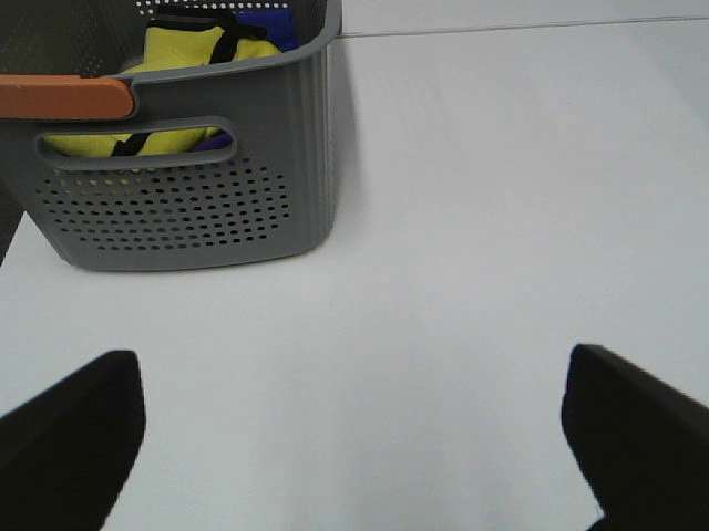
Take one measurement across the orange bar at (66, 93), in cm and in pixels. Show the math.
Real span: about 2.3 cm
Edges: (66, 120), (67, 76)
Apparent span = sqrt((67 - 66)^2 + (120 - 76)^2) = 44 px
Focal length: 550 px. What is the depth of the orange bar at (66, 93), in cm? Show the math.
Depth = focal length * real span / apparent span = 550 * 2.3 / 44 = 28.8 cm
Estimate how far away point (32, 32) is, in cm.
44.8
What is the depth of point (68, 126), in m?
0.311
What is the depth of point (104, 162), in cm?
33.2
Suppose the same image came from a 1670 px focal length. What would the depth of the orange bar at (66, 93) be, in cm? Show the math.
Depth = focal length * real span / apparent span = 1670 * 2.3 / 44 = 87.3 cm
